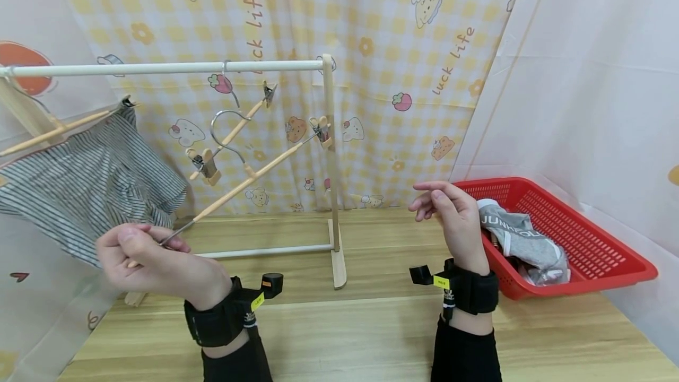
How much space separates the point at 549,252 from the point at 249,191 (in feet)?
2.30

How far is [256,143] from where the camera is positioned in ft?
1.89

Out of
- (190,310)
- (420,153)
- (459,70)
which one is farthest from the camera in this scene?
(420,153)

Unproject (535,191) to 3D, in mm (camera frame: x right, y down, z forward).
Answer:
(500, 2, 643)

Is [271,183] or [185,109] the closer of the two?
[185,109]

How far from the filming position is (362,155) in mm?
640

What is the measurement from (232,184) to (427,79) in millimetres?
549

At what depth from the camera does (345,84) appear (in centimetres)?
54.4

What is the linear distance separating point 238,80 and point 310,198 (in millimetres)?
363

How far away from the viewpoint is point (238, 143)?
0.59 metres

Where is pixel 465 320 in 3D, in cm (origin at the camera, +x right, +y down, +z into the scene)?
(15.8, 18.8, 32.1)

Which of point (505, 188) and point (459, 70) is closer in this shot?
point (459, 70)

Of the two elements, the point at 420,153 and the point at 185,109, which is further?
the point at 420,153

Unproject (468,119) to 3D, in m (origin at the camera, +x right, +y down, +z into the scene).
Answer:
(0.300, -0.191, 0.595)

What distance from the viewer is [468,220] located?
1.030ft

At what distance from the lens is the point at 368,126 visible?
57.6cm

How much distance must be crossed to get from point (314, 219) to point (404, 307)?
1.122 ft

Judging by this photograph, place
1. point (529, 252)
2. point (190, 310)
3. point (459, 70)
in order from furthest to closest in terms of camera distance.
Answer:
1. point (459, 70)
2. point (529, 252)
3. point (190, 310)

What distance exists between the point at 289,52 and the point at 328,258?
491 millimetres

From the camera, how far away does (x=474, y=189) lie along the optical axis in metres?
0.69

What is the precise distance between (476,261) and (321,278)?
0.33 m

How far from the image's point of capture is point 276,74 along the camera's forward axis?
1.623 feet

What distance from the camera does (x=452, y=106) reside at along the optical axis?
573mm
